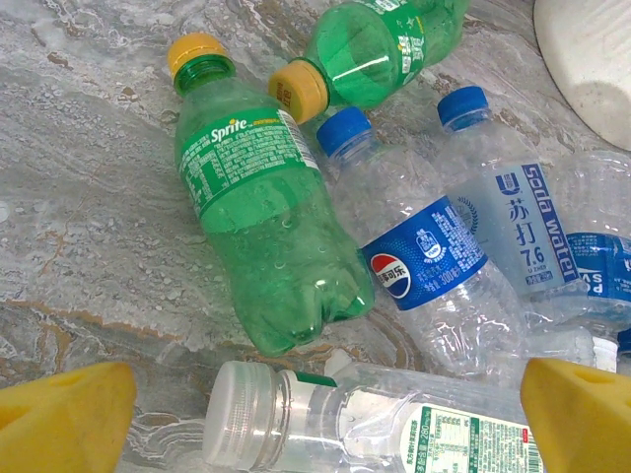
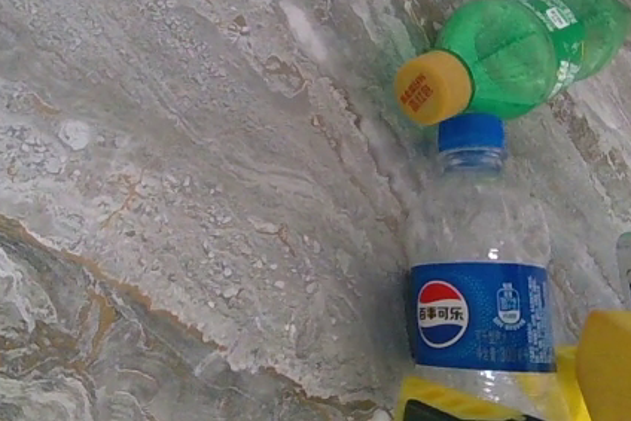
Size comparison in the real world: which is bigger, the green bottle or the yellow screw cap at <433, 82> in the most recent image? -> the green bottle
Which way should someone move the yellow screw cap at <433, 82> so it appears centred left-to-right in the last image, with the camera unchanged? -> left
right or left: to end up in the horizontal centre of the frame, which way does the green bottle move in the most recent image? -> left
